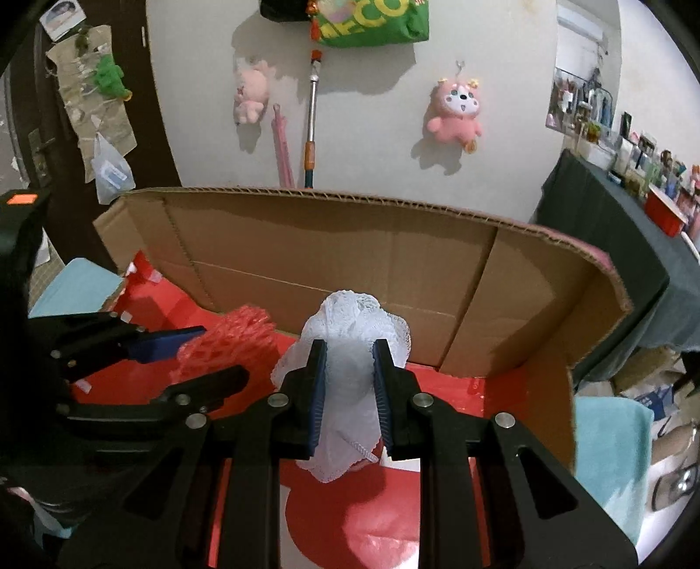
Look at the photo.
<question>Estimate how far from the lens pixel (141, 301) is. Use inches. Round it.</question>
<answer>8 inches.</answer>
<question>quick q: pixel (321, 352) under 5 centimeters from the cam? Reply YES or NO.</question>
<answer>NO.</answer>
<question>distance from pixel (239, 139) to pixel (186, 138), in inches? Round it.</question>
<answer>14 inches.</answer>
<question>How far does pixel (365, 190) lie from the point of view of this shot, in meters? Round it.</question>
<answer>1.05 meters.</answer>
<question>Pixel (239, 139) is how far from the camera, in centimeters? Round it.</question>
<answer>103 centimeters.</answer>
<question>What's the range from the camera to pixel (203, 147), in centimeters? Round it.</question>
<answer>110 centimeters.</answer>
